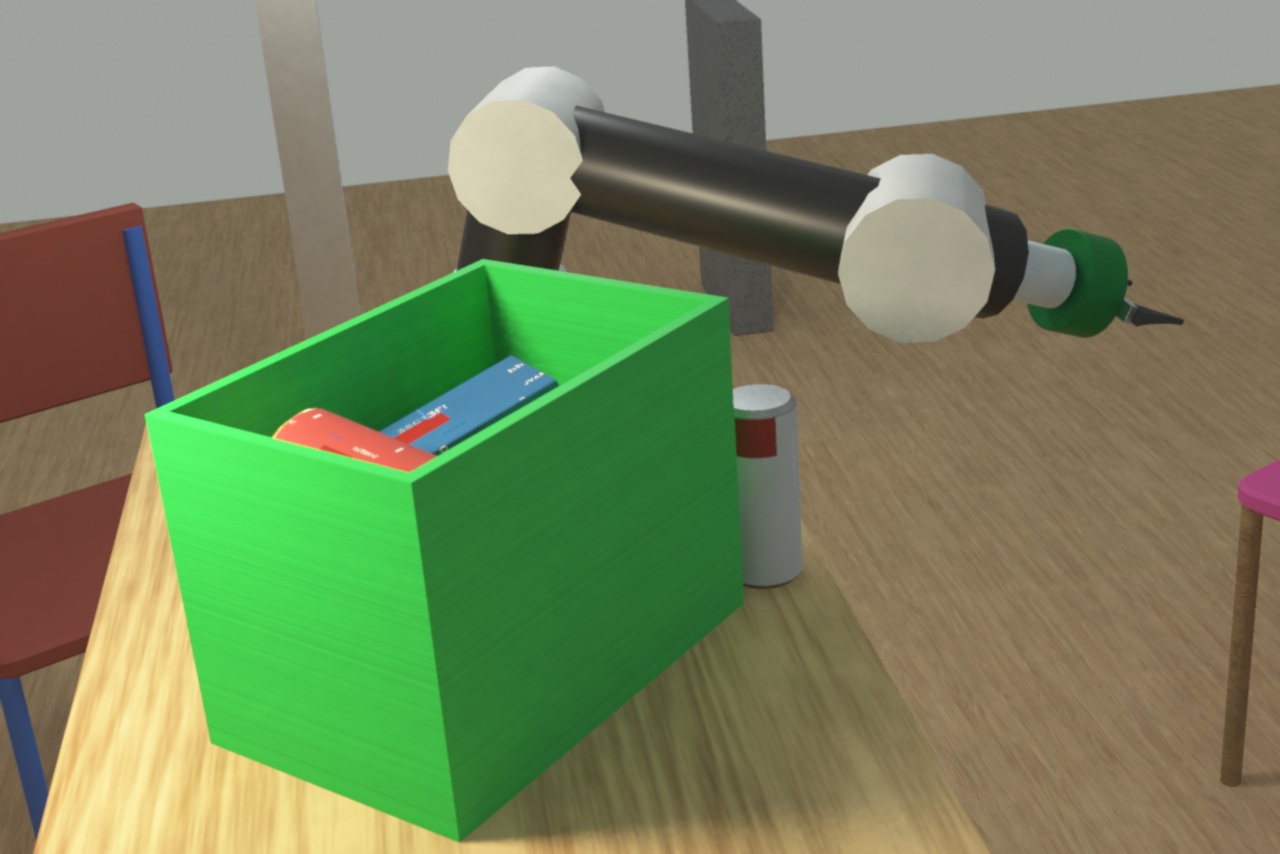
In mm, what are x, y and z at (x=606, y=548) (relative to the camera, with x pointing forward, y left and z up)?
(1019, 20, -72)

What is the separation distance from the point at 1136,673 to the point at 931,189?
5.460ft

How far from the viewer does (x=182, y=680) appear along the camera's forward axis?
112.9 cm

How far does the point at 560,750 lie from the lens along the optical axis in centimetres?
101.6

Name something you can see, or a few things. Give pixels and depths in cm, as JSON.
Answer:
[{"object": "can", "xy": [768, 485], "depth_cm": 115.2}]

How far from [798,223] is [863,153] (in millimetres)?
4467

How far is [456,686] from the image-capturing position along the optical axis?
0.922 metres

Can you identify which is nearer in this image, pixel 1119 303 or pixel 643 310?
pixel 643 310

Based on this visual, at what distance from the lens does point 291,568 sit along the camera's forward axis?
0.945 m

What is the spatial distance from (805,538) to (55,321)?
1462 millimetres

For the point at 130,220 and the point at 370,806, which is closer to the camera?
the point at 370,806

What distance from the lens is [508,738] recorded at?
0.970 meters

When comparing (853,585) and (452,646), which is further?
(853,585)

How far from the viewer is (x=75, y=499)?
2441 mm

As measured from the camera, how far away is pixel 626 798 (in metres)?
0.976

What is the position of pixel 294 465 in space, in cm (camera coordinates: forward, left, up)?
(91.0, 18.2, -2.0)

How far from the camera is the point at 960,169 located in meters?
1.293

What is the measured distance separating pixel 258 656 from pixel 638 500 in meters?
0.240
